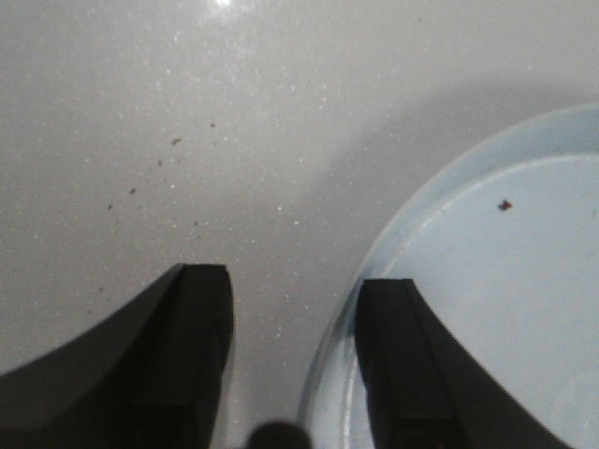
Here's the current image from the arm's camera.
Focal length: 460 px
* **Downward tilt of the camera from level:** 82°
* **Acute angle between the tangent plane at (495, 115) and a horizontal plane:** 0°
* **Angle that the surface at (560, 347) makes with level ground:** 1°
